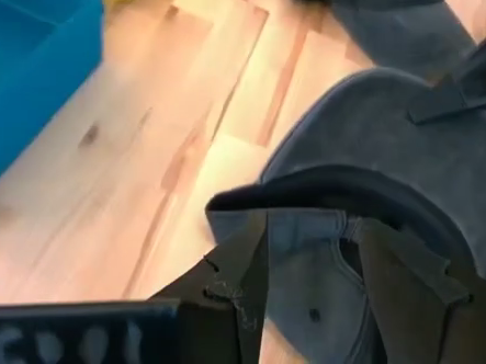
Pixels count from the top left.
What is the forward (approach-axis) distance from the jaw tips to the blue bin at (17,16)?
8.5 inches
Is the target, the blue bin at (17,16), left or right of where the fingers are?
left
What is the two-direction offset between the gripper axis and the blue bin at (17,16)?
left by 9.1 inches, up by 3.0 inches
